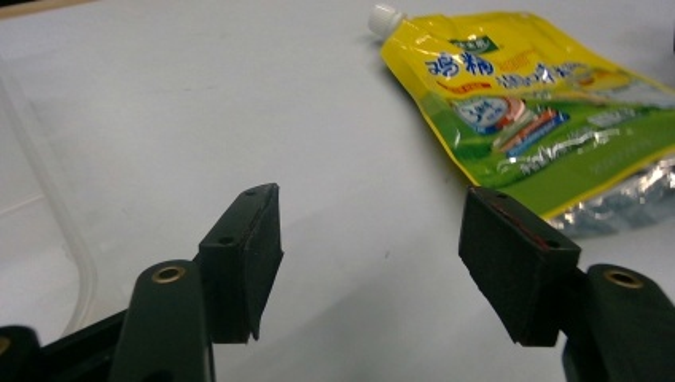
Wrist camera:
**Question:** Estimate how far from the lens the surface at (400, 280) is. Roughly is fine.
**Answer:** The depth at the surface at (400, 280) is 13 cm.

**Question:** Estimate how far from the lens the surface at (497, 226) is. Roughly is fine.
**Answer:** The depth at the surface at (497, 226) is 8 cm.

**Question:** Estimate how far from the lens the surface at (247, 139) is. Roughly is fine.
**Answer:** The depth at the surface at (247, 139) is 18 cm.

